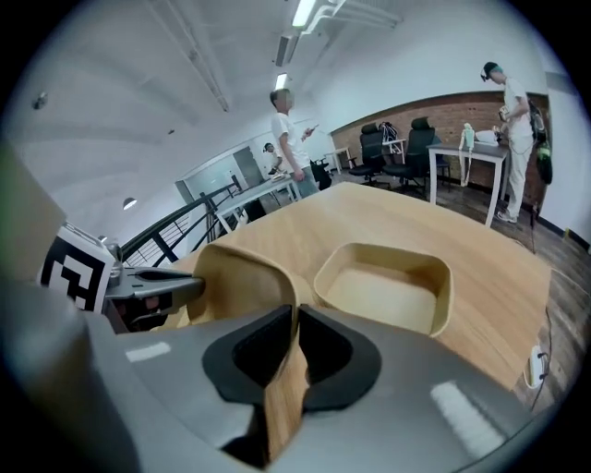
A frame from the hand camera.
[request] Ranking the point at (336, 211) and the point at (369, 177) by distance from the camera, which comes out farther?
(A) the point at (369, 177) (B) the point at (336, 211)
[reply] A
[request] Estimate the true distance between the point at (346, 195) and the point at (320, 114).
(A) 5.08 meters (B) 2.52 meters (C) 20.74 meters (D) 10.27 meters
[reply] A
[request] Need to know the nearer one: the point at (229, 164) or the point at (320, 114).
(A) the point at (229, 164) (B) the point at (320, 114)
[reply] B
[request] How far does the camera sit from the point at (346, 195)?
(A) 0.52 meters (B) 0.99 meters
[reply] A
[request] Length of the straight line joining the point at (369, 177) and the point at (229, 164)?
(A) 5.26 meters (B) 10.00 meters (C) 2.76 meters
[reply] A
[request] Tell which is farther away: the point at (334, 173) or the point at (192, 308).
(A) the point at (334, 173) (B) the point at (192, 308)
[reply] A
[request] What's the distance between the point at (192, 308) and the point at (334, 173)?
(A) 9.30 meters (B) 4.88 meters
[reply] B
